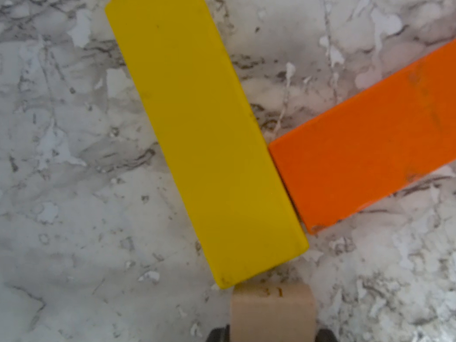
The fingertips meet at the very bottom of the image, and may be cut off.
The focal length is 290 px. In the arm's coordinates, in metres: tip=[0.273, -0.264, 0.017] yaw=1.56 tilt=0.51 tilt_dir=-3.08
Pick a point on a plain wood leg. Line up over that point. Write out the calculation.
Plain wood leg: pixel (271, 306)
Where the gripper would land: (266, 340)
Offset right in the picture: about 0.002 m
Offset up in the picture: about 0.014 m
Picture right, in the arm's axes = (cos(yaw), sin(yaw)) = (cos(1.56), sin(1.56)) = (0.011, 1.000)
Picture up, in the arm's axes = (-sin(yaw), cos(yaw)) = (-1.000, 0.011)
Move = offset right * picture right + offset up * picture up = 0.002 * (0.011, 1.000) + 0.014 * (-1.000, 0.011) = (-0.014, 0.002) m
Goal = tip + move = (0.273, -0.264) + (-0.014, 0.002) = (0.259, -0.262) m
Distance to move = sqrt((-0.014)^2 + 0.002^2) = 0.014 m
Lined up already (within 0.02 m)? 0.014 < 0.02, so yes
